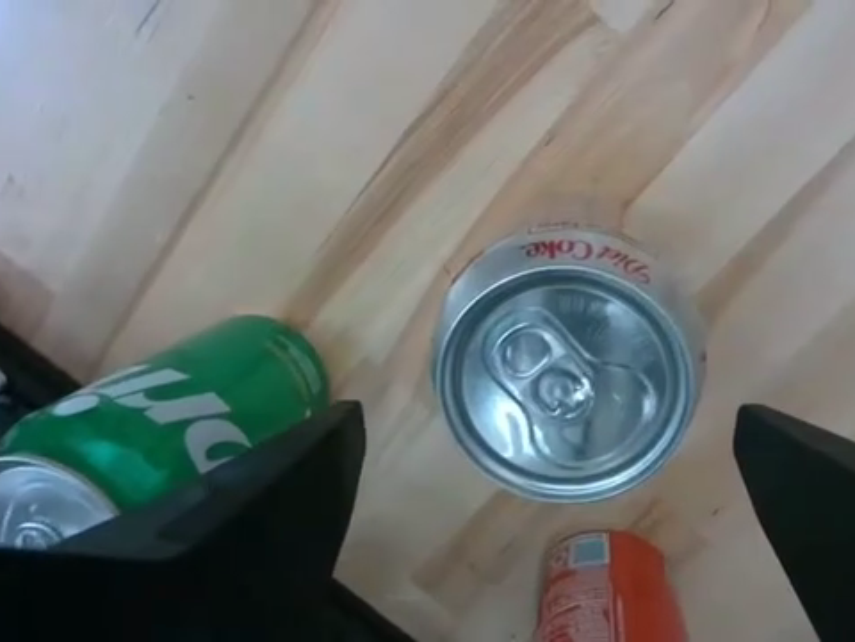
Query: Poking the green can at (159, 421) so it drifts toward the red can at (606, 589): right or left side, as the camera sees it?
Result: left
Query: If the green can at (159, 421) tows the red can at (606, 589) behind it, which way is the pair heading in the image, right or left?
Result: left
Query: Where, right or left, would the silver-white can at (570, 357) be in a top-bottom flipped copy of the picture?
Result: right
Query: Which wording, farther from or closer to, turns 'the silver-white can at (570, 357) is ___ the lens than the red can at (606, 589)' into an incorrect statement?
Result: farther from
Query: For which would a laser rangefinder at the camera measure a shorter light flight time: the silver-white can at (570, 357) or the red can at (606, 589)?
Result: the silver-white can
